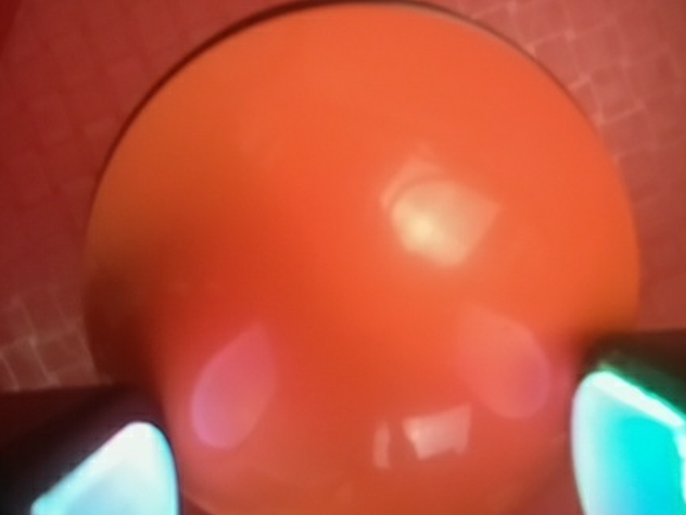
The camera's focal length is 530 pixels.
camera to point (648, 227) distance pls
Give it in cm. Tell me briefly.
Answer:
Close to 9.3 centimeters.
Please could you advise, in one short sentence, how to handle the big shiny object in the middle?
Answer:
Grip it gently and evenly from both sides, as its smooth surface could slip.
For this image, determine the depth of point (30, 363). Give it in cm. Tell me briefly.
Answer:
Maybe 9.9 centimeters.
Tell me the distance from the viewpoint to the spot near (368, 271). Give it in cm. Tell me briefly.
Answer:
6.1 centimeters from the camera.
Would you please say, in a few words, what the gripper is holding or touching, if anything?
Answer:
Possibly a shiny orange object; contact is unclear.
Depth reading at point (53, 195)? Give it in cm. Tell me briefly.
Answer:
Somewhere near 9.5 centimeters.
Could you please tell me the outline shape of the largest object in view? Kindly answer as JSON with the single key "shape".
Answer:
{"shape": "round"}
